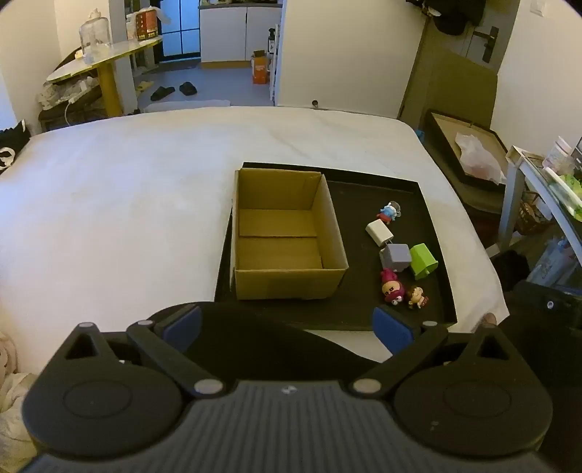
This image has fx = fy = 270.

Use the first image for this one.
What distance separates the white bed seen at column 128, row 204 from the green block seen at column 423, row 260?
Approximately 0.608 m
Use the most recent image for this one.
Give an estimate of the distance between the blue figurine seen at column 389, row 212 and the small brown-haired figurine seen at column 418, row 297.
Approximately 0.196 m
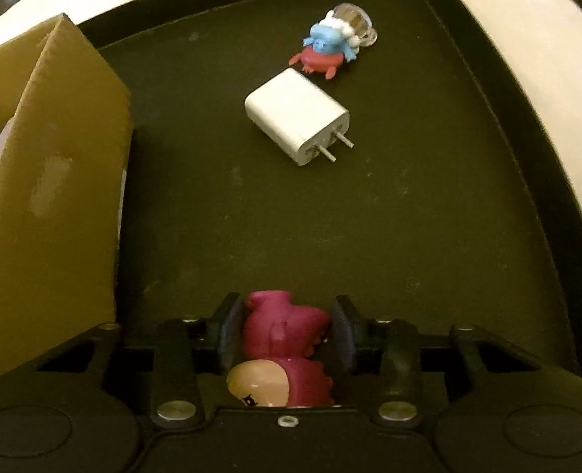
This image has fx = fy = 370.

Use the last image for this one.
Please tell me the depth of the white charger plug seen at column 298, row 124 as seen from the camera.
Approximately 0.184 m
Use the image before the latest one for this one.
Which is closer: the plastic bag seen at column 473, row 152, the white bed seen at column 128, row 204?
The white bed
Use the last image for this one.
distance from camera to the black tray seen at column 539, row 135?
Approximately 0.153 m
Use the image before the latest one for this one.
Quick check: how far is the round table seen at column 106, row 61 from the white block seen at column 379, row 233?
Approximately 1.028 m
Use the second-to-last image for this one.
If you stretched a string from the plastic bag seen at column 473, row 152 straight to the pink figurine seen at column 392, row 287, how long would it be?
Approximately 0.636 m
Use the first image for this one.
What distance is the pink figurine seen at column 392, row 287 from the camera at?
Approximately 0.417 m
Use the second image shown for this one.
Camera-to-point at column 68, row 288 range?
Approximately 0.130 m
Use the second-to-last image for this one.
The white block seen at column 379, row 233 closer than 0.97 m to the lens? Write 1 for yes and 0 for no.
1
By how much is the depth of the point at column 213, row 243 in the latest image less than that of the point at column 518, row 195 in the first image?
0.321 m
